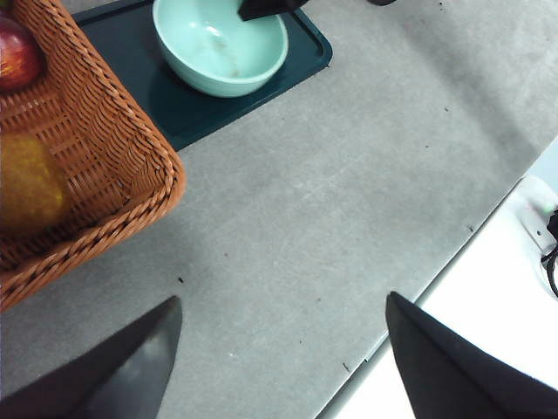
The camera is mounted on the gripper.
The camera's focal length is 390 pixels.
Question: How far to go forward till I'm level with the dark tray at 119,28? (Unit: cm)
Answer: 32.3 cm

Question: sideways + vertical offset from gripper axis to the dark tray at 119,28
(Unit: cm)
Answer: left 16.4 cm; up 10.1 cm

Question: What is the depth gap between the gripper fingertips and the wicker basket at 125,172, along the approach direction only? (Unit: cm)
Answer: 20.5 cm

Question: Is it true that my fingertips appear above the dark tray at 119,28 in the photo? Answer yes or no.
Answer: no

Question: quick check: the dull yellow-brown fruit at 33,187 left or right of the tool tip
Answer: left

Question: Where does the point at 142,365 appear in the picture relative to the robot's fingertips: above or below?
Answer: below

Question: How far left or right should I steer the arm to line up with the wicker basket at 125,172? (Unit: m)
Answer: left 0.130 m

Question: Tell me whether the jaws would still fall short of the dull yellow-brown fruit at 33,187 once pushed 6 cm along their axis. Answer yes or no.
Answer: yes

